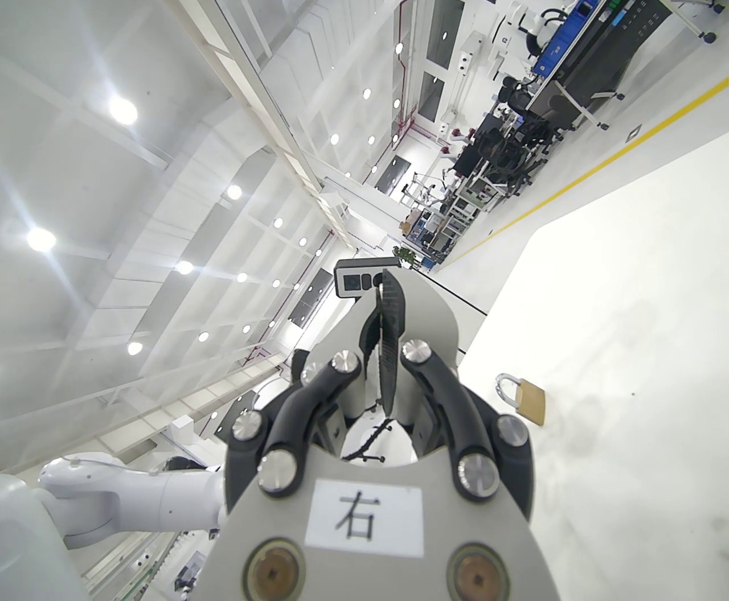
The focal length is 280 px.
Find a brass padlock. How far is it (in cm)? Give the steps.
Pixel: (530, 401)
Opposite edges: (515, 408), (530, 382)
Apparent span = √((530 − 515)² + (408 − 382)²) = 30 px
Actual span ≈ 3.6 cm
Distance from the camera = focal length × actual span / apparent span = 280 × 3.6 / 30 = 33.6 cm
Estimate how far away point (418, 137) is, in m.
6.687
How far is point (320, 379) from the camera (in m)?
0.080
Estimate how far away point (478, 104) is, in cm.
572.8
